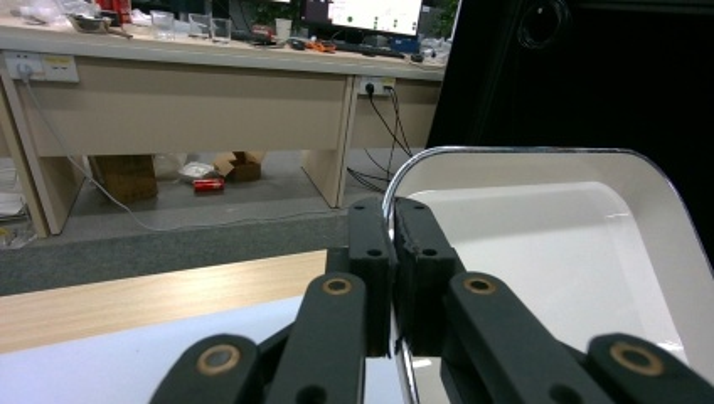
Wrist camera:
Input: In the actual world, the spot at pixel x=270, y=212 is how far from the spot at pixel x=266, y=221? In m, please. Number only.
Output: 0.083
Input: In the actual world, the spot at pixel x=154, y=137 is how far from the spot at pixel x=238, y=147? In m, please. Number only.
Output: 0.318
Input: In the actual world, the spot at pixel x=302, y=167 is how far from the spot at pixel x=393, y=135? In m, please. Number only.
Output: 0.816
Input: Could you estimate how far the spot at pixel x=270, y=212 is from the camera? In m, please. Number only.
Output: 1.794
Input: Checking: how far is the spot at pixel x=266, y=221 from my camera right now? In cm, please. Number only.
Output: 172.0
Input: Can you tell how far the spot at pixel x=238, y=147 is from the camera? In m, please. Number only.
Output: 1.560
